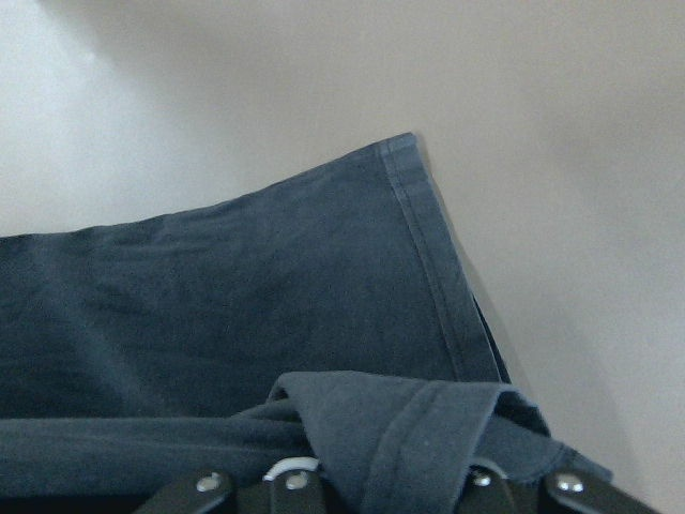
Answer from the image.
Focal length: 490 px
Determine the distance from the spot at (276,235) to the spot at (444,39).
[A] 0.86 meters
[B] 0.43 meters
[C] 0.11 meters
[D] 0.21 meters

[D]

Depth to the spot at (43,369), please.
[A] 0.30 meters
[B] 0.20 meters
[C] 0.13 meters

[A]

need distance the spot at (379,393) to the spot at (185,32)
[A] 0.40 meters
[B] 1.43 meters
[C] 0.75 meters
[D] 2.72 meters

[A]

How far is the spot at (185,32) from where the picture was taken?
[A] 0.81 meters
[B] 0.12 meters
[C] 0.43 meters
[D] 0.22 meters

[C]

Guess how far the spot at (379,393) is from the lens.
[A] 0.73 meters
[B] 0.24 meters
[C] 0.42 meters
[D] 0.14 meters

[D]

I want to know how far the spot at (179,74) is from the camera.
[A] 0.41 meters
[B] 0.71 meters

[A]

Checking: how far is the spot at (276,235) from my camera right now?
[A] 0.31 meters
[B] 0.15 meters
[C] 0.08 meters

[A]

